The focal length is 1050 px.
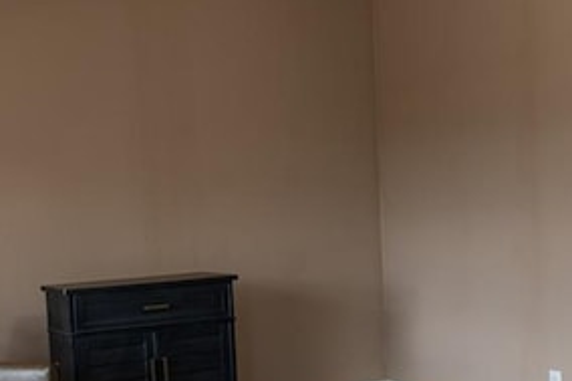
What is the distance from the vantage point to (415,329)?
5.30m

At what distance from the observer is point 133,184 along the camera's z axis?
496cm

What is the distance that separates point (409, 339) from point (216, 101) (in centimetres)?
154

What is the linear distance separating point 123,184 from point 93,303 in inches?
33.8

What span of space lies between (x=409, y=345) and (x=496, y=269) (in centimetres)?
79

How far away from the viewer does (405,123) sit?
5.35 metres

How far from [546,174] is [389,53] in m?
1.30

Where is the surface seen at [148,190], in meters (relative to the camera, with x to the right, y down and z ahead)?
(-0.66, 0.00, 5.00)

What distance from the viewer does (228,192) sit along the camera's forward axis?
519cm

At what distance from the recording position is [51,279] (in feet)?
15.6

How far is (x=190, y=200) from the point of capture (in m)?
5.09

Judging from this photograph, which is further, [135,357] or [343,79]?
[343,79]

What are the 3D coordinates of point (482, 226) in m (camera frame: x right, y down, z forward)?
(0.90, 0.17, 4.85)

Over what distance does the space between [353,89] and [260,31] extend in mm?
585

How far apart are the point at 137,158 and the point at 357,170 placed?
1.19 m

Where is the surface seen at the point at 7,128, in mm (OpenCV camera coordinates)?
(-1245, -278, 4682)

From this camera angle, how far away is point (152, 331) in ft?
14.3

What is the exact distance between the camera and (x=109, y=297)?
14.0ft

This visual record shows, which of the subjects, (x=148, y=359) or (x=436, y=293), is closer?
(x=148, y=359)

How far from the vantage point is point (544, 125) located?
4.48m

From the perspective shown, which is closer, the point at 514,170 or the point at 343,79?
the point at 514,170
